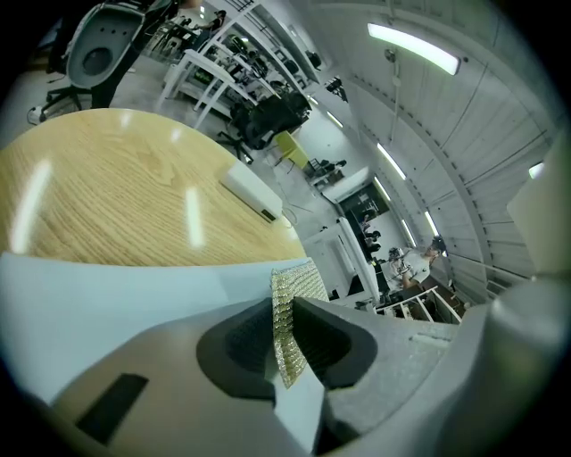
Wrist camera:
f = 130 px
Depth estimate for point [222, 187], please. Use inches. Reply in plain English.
Point [222, 187] sits 9.0 inches from the camera.
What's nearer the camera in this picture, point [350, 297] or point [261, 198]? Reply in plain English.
Of point [350, 297] and point [261, 198], the lower depth value goes to point [261, 198].
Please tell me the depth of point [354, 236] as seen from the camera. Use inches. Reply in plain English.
The photo places point [354, 236] at a depth of 35.1 inches.
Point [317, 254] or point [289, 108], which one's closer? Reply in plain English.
Looking at point [289, 108] and point [317, 254], what sits nearer the lens is point [317, 254].
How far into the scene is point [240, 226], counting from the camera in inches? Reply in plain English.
Looking through the camera, point [240, 226] is about 8.9 inches away.
